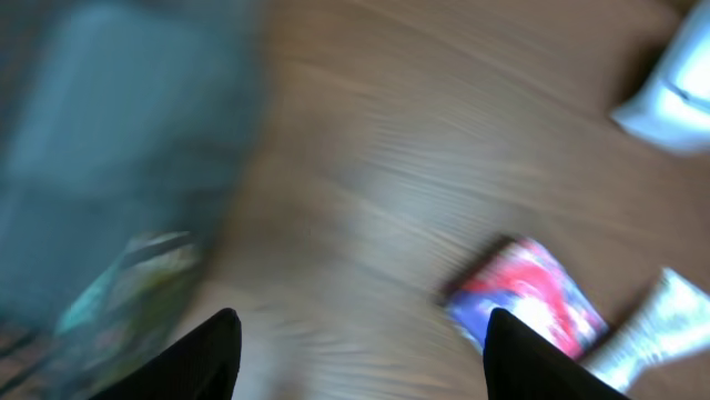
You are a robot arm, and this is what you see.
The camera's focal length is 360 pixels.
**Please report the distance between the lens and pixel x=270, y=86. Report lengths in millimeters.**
424 mm

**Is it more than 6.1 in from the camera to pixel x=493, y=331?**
No

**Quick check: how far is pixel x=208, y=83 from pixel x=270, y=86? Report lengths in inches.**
2.7 in

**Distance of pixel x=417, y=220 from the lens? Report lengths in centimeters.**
43.3 cm

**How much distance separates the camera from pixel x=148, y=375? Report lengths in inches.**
2.4 in

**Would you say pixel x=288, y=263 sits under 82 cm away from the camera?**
Yes

